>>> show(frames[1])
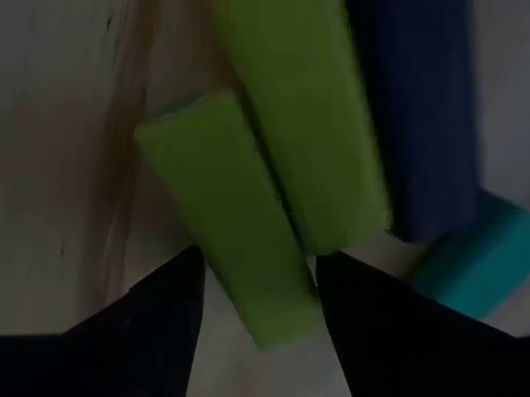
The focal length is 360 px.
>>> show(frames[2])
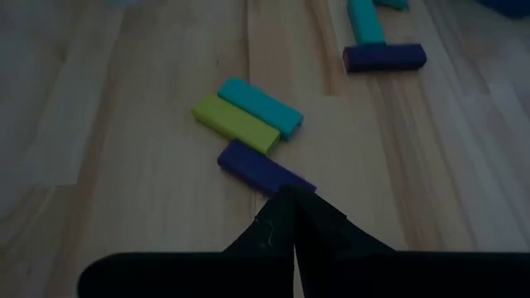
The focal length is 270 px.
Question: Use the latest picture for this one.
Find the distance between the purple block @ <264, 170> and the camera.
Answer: approx. 20.6 centimetres

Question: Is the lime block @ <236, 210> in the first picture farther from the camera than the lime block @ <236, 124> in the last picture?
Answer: no

